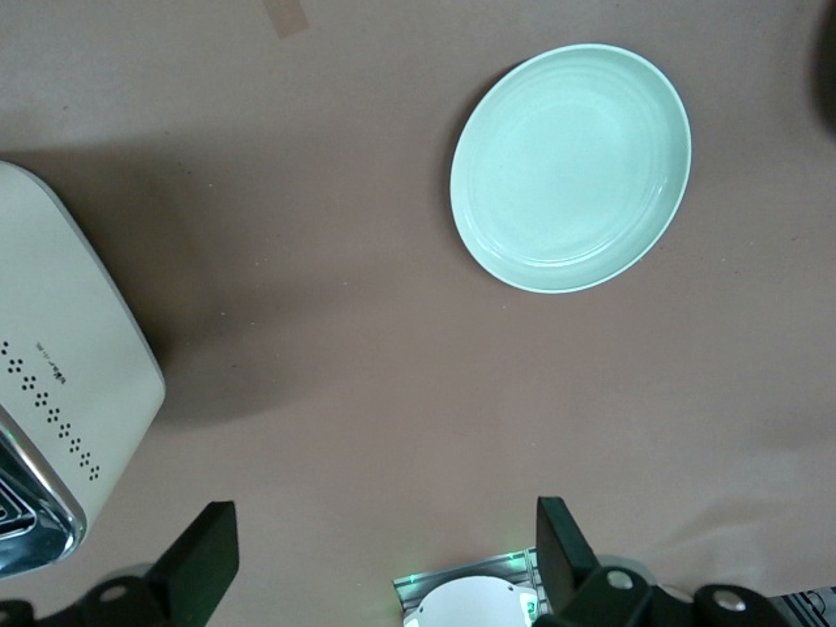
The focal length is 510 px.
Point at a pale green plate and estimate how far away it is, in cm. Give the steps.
Location: (572, 157)
Endpoints: (478, 261), (662, 76)
Size in the image = sqrt((662 - 478)^2 + (261 - 76)^2) = 261 px
True size: about 19.8 cm
Depth = focal length * true size / size in the image = 510 * 19.8 / 261 = 38.7 cm
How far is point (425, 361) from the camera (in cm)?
50.4
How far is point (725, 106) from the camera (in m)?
0.413
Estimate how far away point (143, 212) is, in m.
0.408
